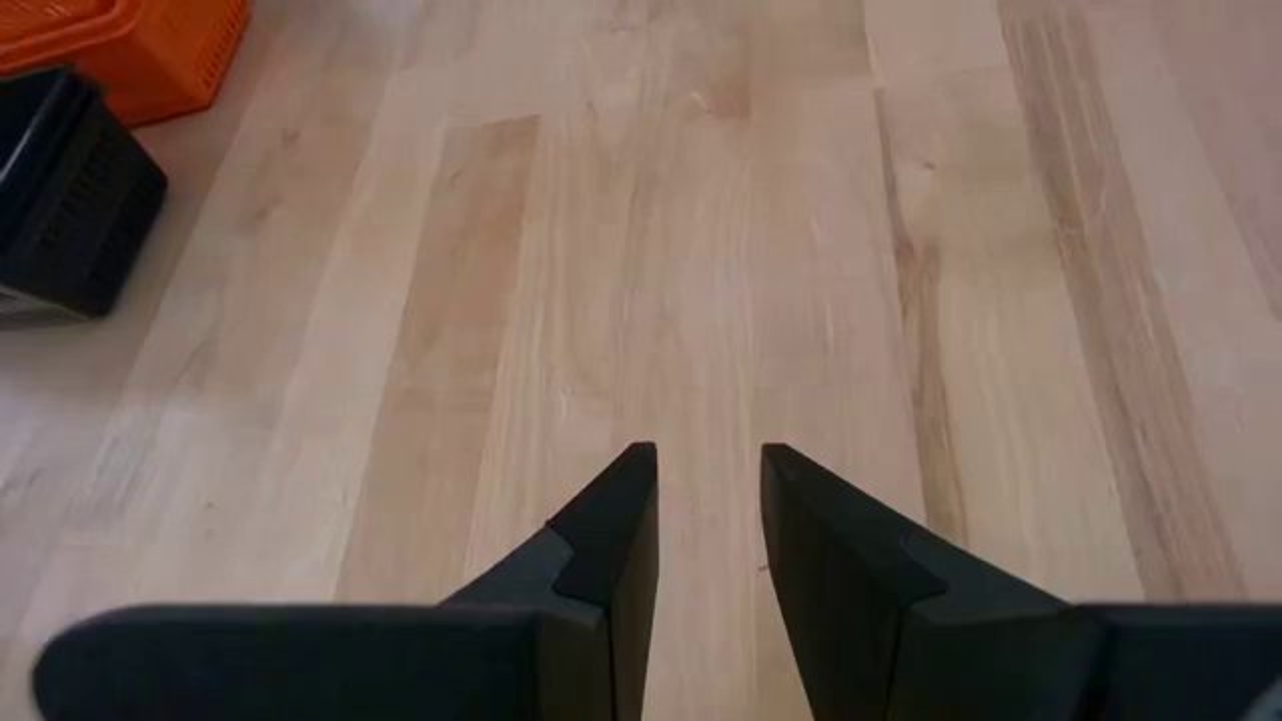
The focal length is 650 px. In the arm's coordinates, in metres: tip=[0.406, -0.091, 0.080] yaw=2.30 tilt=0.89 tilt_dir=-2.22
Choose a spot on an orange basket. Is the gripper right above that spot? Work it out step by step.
Orange basket: at (153, 47)
Where the gripper would land: (756, 584)
Error right in the image ≈ -0.282 m
Error up in the image ≈ 0.273 m
Image right, in the arm's axes = (cos(yaw), sin(yaw)) = (cos(2.30), sin(2.30)) = (-0.666, 0.746)
Image up, in the arm's axes = (-sin(yaw), cos(yaw)) = (-0.746, -0.666)
Move = error right × image right + error up × image up = -0.282 × (-0.666, 0.746) + 0.273 × (-0.746, -0.666) = (-0.016, -0.392) m
New position = tip + move = (0.406, -0.091) + (-0.016, -0.392) = (0.390, -0.483) m
Distance to move = √((-0.016)² + (-0.392)²) = 0.392 m
Lined up (within 0.02 m)? 0.392 ≥ 0.02, so no
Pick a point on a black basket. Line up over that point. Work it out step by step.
Black basket: at (83, 179)
Where the gripper would land: (756, 584)
Error right in the image ≈ -0.289 m
Error up in the image ≈ 0.187 m
Image right, in the arm's axes = (cos(yaw), sin(yaw)) = (cos(2.30), sin(2.30)) = (-0.666, 0.746)
Image up, in the arm's axes = (-sin(yaw), cos(yaw)) = (-0.746, -0.666)
Move = error right × image right + error up × image up = -0.289 × (-0.666, 0.746) + 0.187 × (-0.746, -0.666) = (0.053, -0.340) m
New position = tip + move = (0.406, -0.091) + (0.053, -0.340) = (0.459, -0.431) m
Distance to move = √(0.053² + (-0.340)²) = 0.344 m
Lined up to begin with (within 0.02 m)? 0.344 ≥ 0.02, so no
